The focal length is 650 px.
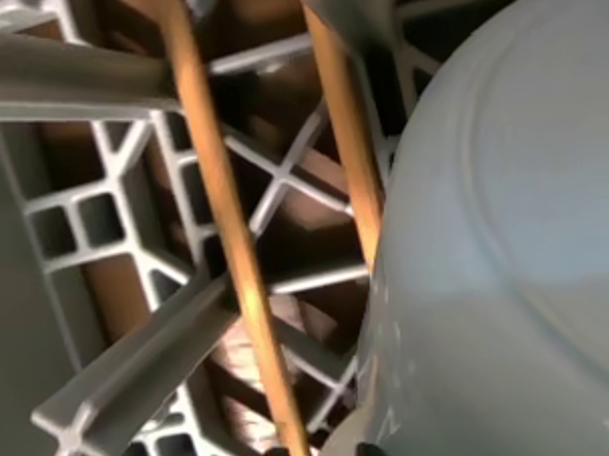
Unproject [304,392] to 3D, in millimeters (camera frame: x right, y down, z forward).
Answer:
(0, 43, 169)

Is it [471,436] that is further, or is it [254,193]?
[254,193]

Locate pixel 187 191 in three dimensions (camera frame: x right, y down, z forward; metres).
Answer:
(-0.029, -0.009, 0.164)

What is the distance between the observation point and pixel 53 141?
0.18 m

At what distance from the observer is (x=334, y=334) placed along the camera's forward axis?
170mm

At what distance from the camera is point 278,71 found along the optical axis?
0.527ft

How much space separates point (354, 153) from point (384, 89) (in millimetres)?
17

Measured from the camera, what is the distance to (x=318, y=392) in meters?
0.17

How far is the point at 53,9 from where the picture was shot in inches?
6.52

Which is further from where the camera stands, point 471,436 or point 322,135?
point 322,135

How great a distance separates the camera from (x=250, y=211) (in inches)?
6.58

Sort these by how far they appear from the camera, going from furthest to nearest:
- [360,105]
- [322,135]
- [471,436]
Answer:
[322,135]
[360,105]
[471,436]

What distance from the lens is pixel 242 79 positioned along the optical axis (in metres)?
0.16

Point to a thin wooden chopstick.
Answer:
(216, 207)

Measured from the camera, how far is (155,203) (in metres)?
0.17

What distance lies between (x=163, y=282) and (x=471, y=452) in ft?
0.37

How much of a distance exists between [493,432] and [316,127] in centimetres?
9.9

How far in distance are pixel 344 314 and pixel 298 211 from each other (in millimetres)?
29
